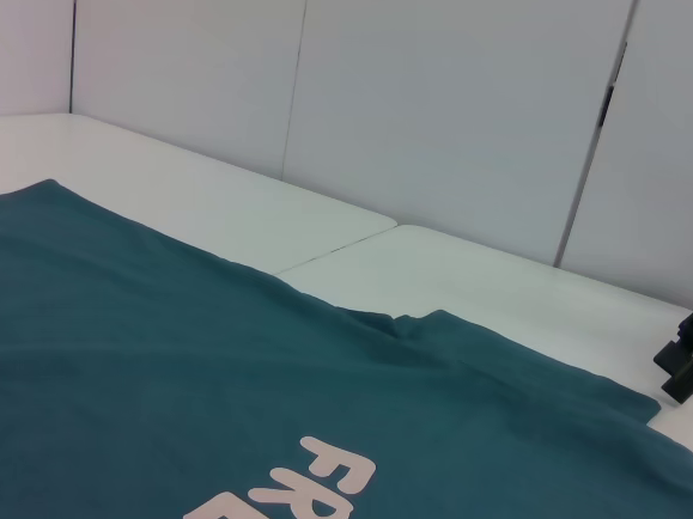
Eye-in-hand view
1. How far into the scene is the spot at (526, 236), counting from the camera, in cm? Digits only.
85.2
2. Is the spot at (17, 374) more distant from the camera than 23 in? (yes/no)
no
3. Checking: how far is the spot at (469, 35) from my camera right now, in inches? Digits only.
32.9
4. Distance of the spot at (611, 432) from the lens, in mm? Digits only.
480
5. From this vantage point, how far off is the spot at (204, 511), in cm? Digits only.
35.2
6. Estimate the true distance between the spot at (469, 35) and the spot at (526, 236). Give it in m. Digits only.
0.237
